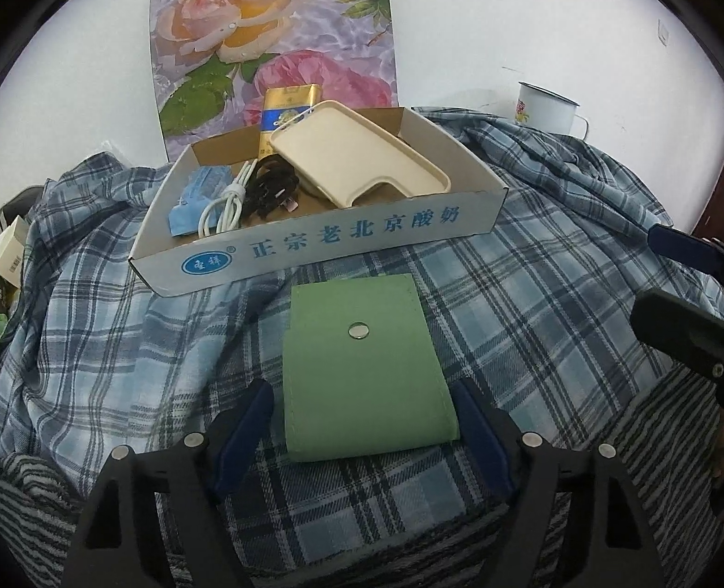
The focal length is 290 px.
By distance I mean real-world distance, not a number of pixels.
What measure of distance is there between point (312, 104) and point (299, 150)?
68mm

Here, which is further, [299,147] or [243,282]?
[299,147]

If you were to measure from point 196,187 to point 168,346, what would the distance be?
4.78 inches

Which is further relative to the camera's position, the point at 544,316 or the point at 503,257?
the point at 503,257

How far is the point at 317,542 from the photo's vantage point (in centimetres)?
7.8

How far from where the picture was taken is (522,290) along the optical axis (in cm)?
15.5

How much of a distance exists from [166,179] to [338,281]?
171 millimetres

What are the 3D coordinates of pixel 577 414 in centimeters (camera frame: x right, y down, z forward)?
(10.9, 6.0, 10.3)

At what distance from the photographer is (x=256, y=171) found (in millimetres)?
212

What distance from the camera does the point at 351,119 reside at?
0.211m

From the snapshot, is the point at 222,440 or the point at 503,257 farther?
the point at 503,257

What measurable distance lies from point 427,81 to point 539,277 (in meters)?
0.369

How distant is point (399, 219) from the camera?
15.6 cm

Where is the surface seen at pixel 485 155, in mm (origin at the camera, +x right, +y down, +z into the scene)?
(129, -148, 256)

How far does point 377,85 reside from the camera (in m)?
0.275

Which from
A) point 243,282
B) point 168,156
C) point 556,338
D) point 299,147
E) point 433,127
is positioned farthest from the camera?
point 168,156

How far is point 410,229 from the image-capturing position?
0.164 m

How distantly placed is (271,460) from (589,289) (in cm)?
21.8

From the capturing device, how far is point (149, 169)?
227 mm

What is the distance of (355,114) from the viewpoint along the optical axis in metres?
0.204

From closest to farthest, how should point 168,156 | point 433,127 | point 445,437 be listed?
point 445,437
point 433,127
point 168,156

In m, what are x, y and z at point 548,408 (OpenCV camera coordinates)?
(0.091, 0.054, 0.108)

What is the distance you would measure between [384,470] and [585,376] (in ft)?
0.390
